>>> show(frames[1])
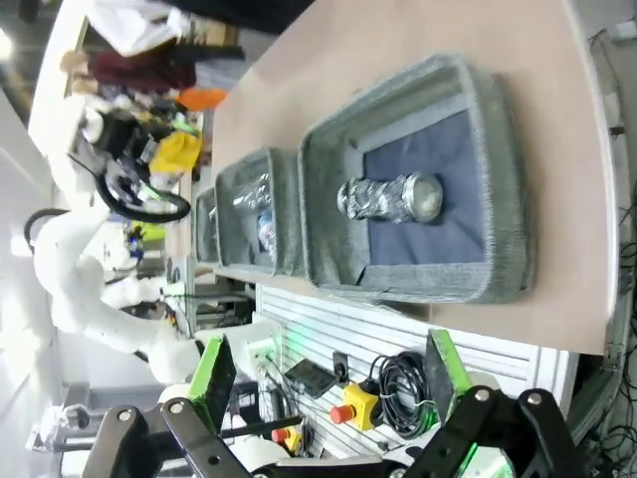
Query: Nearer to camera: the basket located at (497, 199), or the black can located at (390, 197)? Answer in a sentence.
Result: Of the two, the basket located at (497, 199) and the black can located at (390, 197), the one nearest the camera is the basket.
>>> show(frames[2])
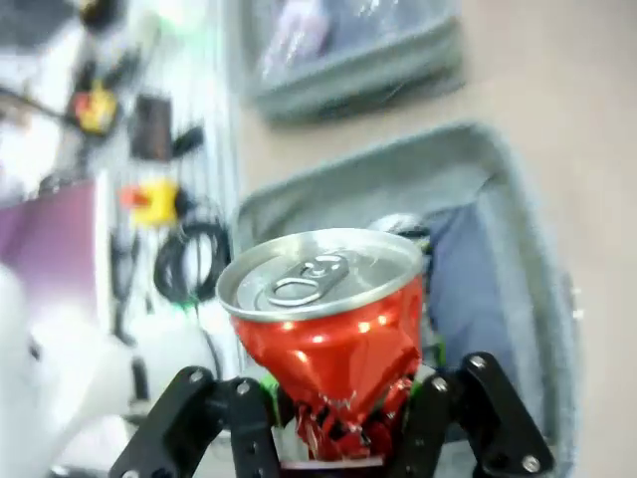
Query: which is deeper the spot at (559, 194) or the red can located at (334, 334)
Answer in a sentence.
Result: Of the pair the spot at (559, 194) and the red can located at (334, 334), the one farther out is the spot at (559, 194).
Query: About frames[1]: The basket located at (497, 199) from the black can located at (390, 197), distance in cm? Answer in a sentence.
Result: As the crow flies, the basket located at (497, 199) to the black can located at (390, 197) is 16.1 cm.
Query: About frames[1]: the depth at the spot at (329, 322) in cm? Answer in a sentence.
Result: The spot at (329, 322) lies at roughly 85.5 cm from the camera.
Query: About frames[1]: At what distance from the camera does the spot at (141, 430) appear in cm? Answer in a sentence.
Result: Looking through the camera, the spot at (141, 430) is about 9.1 cm away.
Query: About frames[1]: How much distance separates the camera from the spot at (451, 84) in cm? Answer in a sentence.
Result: The distance between the lens and the spot at (451, 84) is 33.8 cm.
